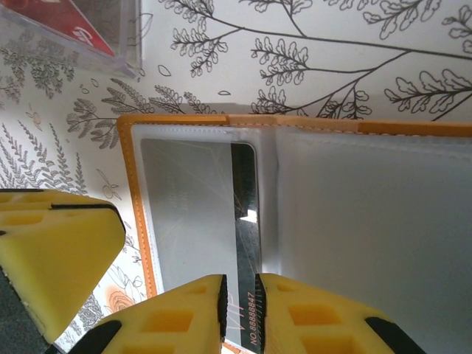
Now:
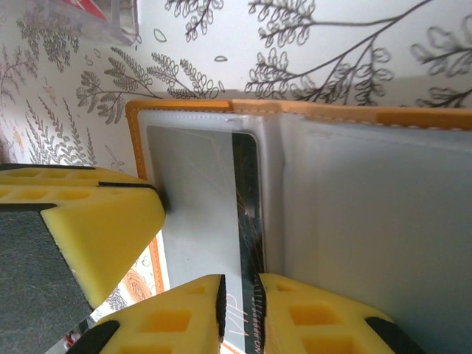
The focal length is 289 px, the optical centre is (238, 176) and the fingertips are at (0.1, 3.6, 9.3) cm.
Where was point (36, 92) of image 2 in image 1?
[16, 117]
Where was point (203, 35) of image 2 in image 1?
[207, 72]
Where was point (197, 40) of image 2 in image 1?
[201, 76]
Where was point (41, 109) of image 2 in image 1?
[21, 134]
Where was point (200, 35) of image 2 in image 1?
[205, 72]
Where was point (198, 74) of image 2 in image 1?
[201, 105]
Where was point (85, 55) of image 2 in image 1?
[81, 84]
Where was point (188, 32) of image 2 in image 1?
[193, 69]
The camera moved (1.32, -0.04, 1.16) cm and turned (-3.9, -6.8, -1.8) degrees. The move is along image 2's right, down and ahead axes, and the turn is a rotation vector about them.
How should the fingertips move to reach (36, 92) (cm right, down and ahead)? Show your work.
In image 1: (16, 117)
Lens distortion: small
With the camera's turn undone = (16, 117) rotated by (3.9, 6.8, 1.8) degrees = (65, 96)
Shift in x = 65 - 36 = 29 px
Pixels from centre = 65 - 238 = -173 px
Depth = (focal length * move right - pixels from centre * move ahead) / shift = (289 * 1.32 - (-173) * 1.16) / 29 = (381.48 - (-200.68)) / 29 = 582.16 / 29 = 20.1 cm
Right of the camera: about -14.2 cm
Down from the camera: about -5.9 cm
From the fingertips = (right, down, depth) - fingertips = (-14.2, -5.9, 20.1) - (0.1, 3.6, 9.3) = (-14.3, -9.5, 10.8) cm
Between the fingers? no
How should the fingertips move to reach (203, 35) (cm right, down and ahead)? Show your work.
In image 1: (207, 72)
Lens distortion: small
With the camera's turn undone = (207, 72) rotated by (3.9, 6.8, 1.8) degrees = (245, 49)
Shift in x = 245 - 203 = 42 px
Pixels from centre = 245 - 238 = 7 px
Depth = (focal length * move right - pixels from centre * move ahead) / shift = (289 * 1.32 - 7 * 1.16) / 42 = (381.48 - 8.12) / 42 = 373.36 / 42 = 8.9 cm
Right of the camera = (x - centre x) * depth / focal length = (203 - 238) * 8.9 / 289 = -1.1 cm
Down from the camera = (y - centre y) * depth / focal length = (35 - 176) * 8.9 / 289 = -4.3 cm
From the fingertips = (right, down, depth) - fingertips = (-1.1, -4.3, 8.9) - (0.1, 3.6, 9.3) = (-1.2, -7.9, -0.4) cm
Between the fingers? no
